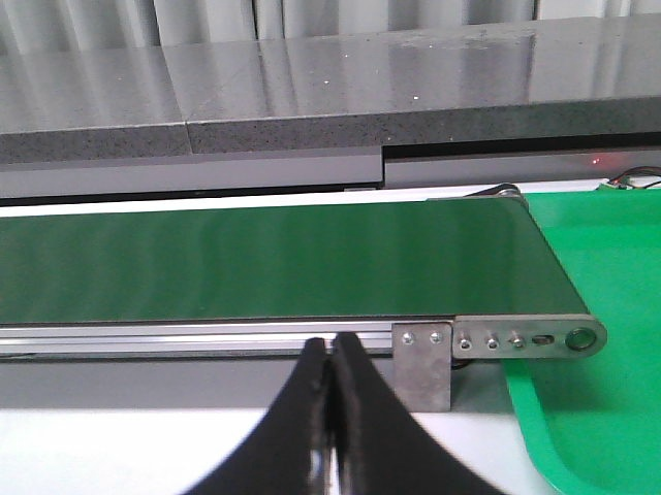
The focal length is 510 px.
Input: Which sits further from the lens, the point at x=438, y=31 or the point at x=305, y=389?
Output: point at x=438, y=31
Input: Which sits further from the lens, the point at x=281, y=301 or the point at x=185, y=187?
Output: point at x=185, y=187
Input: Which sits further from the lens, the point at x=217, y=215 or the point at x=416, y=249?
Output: point at x=217, y=215
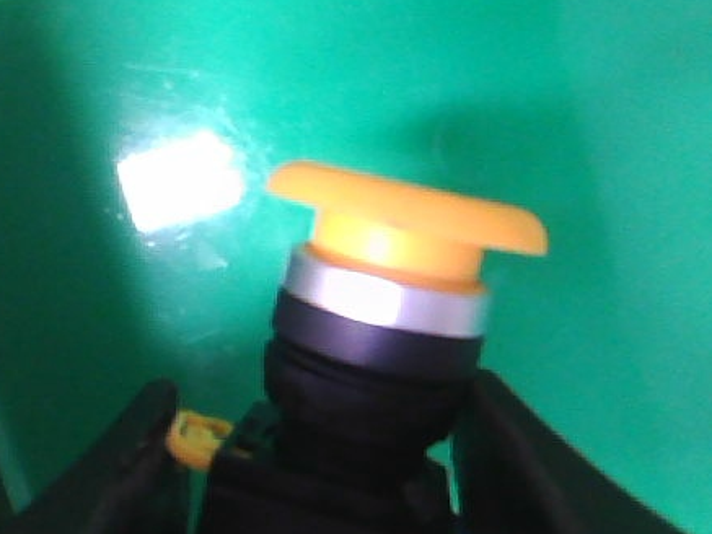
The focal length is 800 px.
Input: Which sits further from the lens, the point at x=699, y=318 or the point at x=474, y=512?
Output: point at x=699, y=318
